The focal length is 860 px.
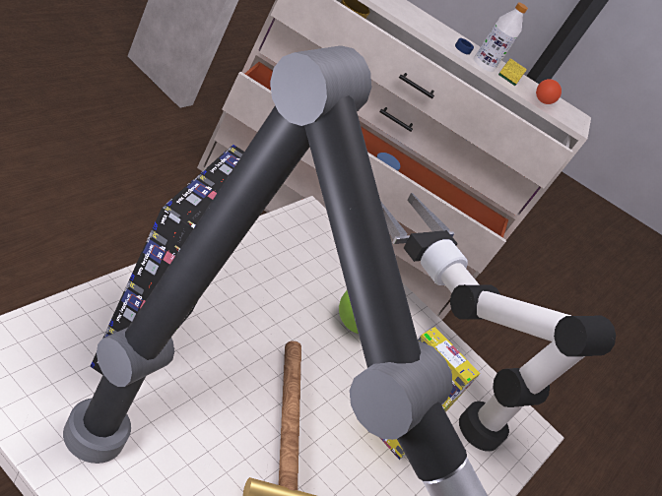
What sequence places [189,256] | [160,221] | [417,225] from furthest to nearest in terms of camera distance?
1. [417,225]
2. [160,221]
3. [189,256]

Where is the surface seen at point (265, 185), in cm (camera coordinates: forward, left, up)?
(73.7, 5.6, 5.4)

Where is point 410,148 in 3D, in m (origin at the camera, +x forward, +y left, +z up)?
(2.441, -0.226, 0.284)

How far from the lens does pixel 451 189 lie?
8.201ft

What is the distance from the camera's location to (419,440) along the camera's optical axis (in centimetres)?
64.9

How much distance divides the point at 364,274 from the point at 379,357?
0.06m

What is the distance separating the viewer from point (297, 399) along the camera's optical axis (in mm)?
1191

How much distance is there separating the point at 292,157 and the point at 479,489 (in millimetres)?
306

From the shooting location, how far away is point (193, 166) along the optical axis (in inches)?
106.98

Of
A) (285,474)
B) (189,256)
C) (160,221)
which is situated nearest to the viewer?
(189,256)

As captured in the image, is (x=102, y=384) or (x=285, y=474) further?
(x=285, y=474)

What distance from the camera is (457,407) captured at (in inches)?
53.85

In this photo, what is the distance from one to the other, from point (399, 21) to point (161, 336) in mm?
1600

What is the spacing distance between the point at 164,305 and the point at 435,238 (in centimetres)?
70.7

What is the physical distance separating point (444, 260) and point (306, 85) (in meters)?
0.79

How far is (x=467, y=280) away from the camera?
1.40 meters

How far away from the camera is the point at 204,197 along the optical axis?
0.98 meters

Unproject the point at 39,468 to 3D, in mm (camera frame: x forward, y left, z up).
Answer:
(974, 330, -251)

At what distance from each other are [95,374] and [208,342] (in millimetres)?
181

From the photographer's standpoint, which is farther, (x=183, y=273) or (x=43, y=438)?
(x=43, y=438)

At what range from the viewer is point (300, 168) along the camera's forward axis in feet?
8.29

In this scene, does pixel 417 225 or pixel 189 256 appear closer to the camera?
pixel 189 256

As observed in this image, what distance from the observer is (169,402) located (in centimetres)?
112.2
